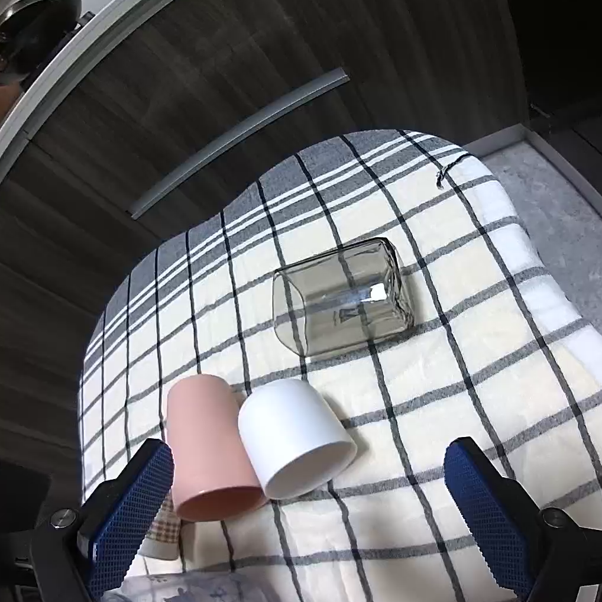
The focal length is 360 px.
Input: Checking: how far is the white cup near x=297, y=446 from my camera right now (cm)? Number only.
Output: 20.7
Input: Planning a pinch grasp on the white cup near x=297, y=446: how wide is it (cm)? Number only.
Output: 6.2
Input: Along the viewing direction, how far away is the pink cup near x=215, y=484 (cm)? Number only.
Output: 22.0
